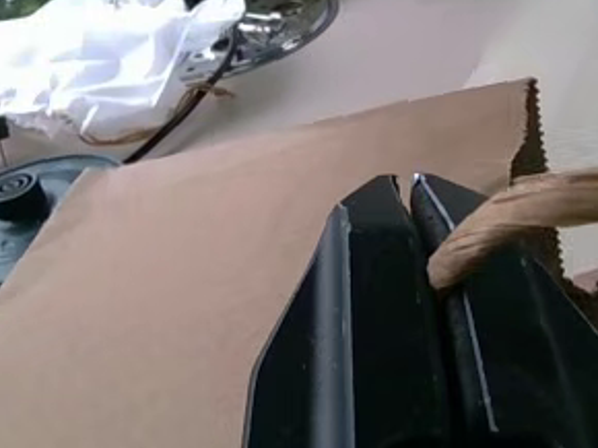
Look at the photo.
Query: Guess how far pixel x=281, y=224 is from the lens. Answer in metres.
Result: 0.192 m.
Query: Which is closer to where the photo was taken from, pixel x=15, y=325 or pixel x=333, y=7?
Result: Pixel x=15, y=325.
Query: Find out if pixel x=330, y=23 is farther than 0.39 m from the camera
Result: Yes.
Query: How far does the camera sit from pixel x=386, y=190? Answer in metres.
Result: 0.087 m.
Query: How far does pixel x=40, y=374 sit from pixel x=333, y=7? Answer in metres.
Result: 0.472 m.
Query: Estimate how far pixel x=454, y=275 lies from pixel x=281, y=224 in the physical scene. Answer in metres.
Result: 0.124 m.
